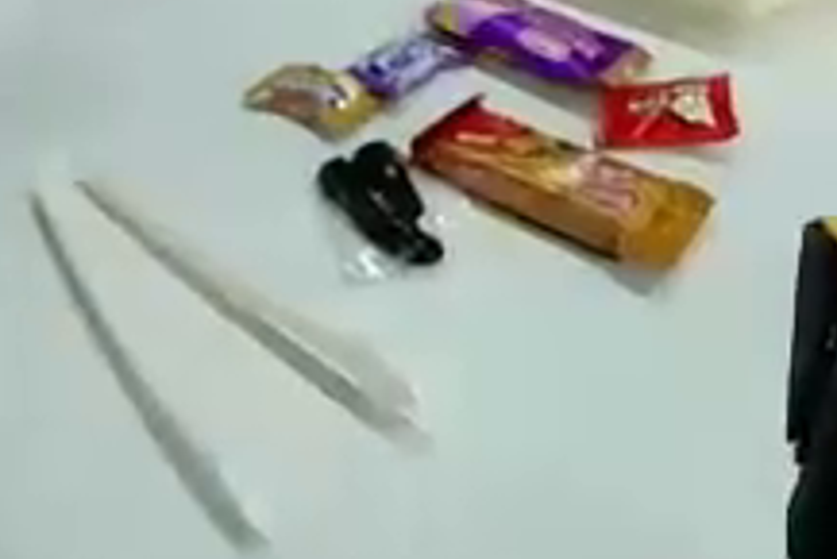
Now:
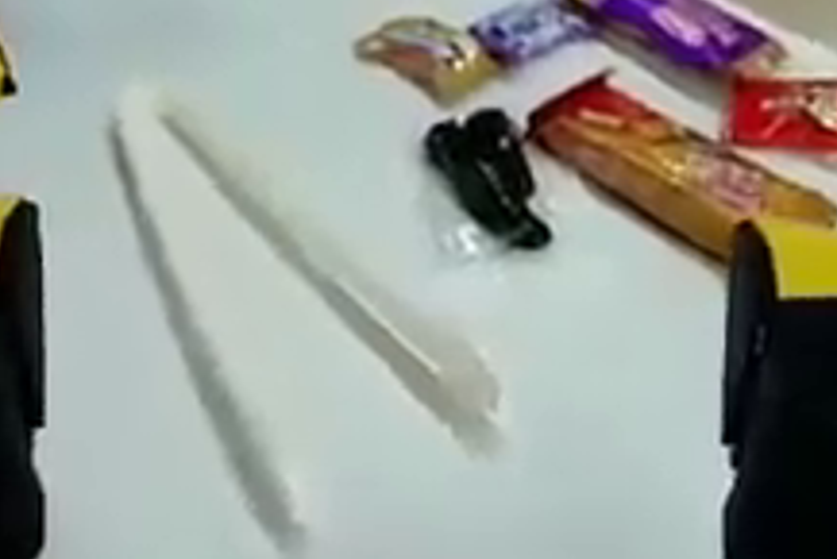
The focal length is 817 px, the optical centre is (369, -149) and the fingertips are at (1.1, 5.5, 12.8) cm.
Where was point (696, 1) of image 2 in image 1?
[559, 20]
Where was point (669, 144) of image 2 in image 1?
[543, 156]
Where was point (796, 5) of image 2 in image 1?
[658, 11]
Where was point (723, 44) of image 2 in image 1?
[587, 57]
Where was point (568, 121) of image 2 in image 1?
[448, 144]
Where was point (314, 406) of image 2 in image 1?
[248, 424]
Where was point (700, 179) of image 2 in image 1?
[574, 184]
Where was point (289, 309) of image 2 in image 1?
[214, 340]
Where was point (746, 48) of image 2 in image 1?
[610, 58]
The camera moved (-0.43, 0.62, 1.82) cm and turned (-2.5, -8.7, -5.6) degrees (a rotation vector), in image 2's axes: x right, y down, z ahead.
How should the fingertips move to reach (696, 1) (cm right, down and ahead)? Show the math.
Same point in image 1: (559, 20)
Lens distortion: too large to triangulate
Depth by eye ≈ 25.0 cm
Right of the camera ≈ 10.7 cm
Down from the camera ≈ 4.9 cm
Offset = (right, down, depth) − fingertips = (10.7, 4.9, 25.0) − (1.1, 5.5, 12.8) = (9.6, -0.6, 12.2) cm
Would the fingertips close on that exact spot? no
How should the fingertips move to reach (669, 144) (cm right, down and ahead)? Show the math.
Same point in image 1: (543, 156)
Lens distortion: too large to triangulate
Depth by eye ≈ 18.8 cm
Right of the camera ≈ 7.6 cm
Down from the camera ≈ 7.4 cm
Offset = (right, down, depth) − fingertips = (7.6, 7.4, 18.8) − (1.1, 5.5, 12.8) = (6.5, 1.9, 6.0) cm
Would the fingertips close on that exact spot? no
